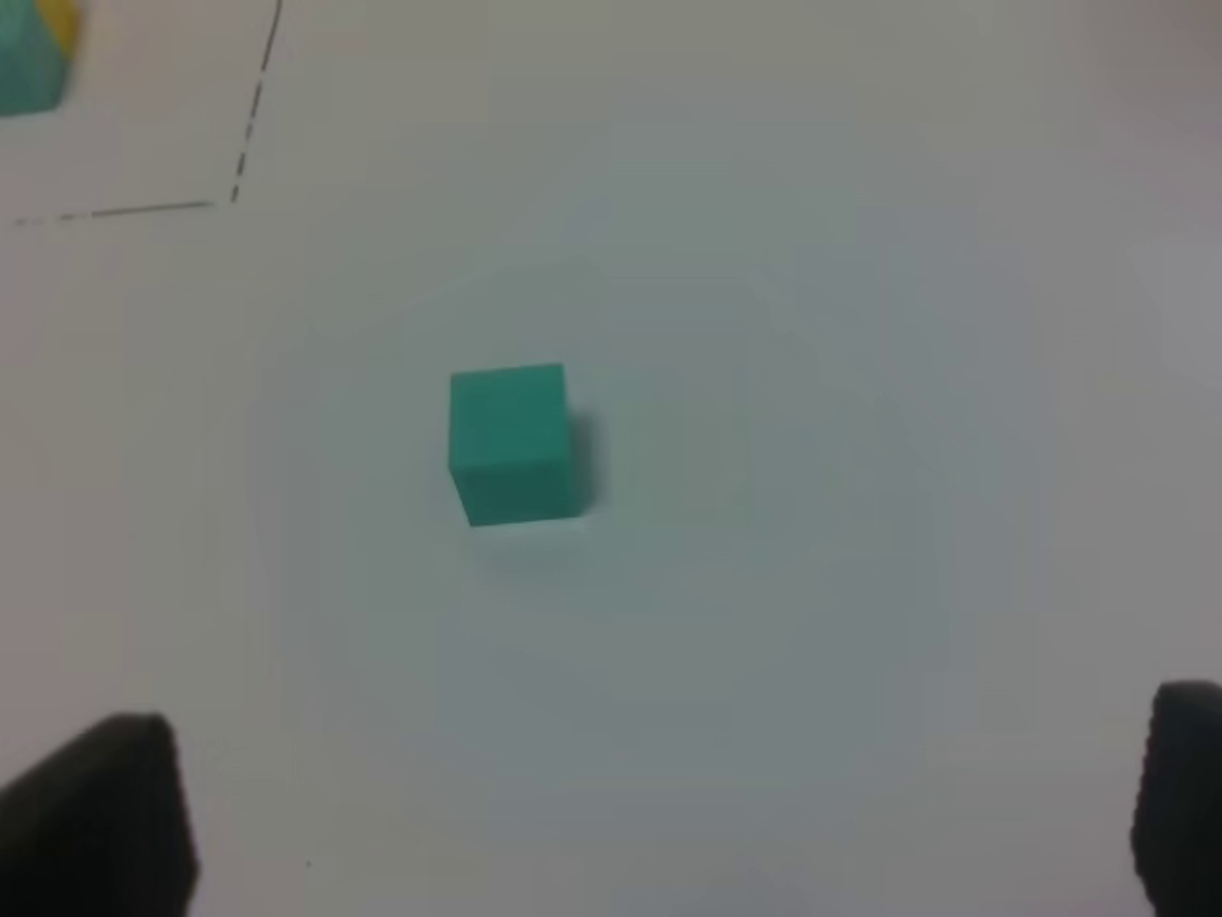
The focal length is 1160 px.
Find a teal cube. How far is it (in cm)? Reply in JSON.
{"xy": [510, 440], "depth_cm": 39.0}
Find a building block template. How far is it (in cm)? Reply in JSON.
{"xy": [29, 46], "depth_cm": 54.8}
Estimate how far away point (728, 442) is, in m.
0.430
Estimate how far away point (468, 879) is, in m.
0.343
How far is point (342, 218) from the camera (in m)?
0.514
